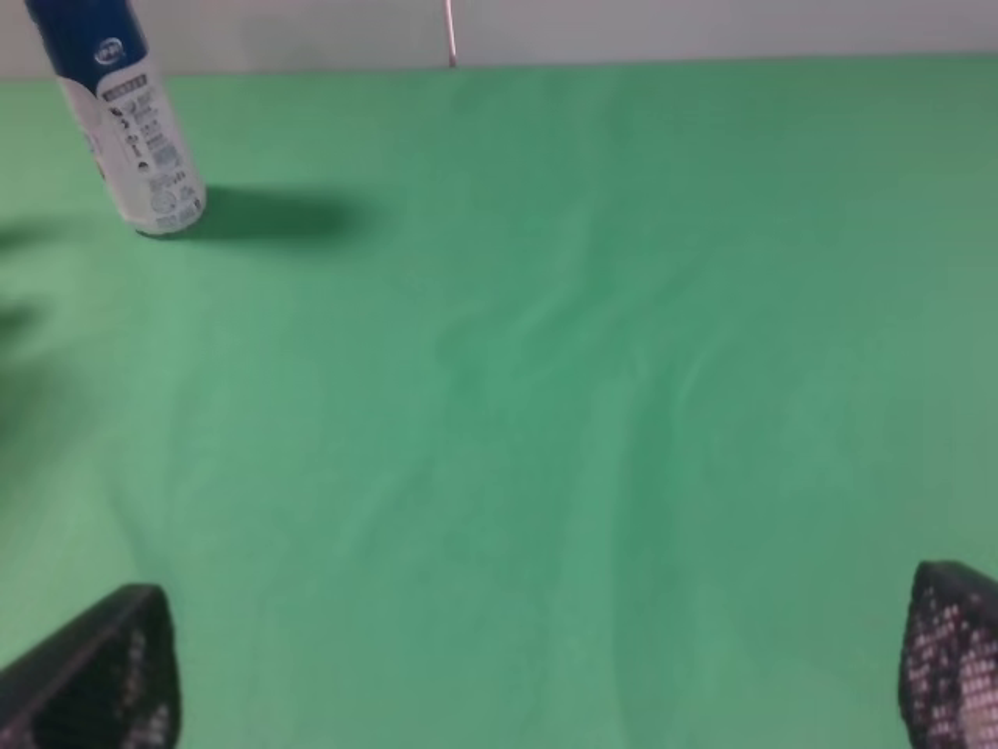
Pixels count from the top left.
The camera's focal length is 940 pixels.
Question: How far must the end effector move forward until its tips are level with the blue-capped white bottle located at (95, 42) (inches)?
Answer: approximately 15.2 inches

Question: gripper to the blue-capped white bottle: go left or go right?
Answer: left

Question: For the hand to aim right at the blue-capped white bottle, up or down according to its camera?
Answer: up

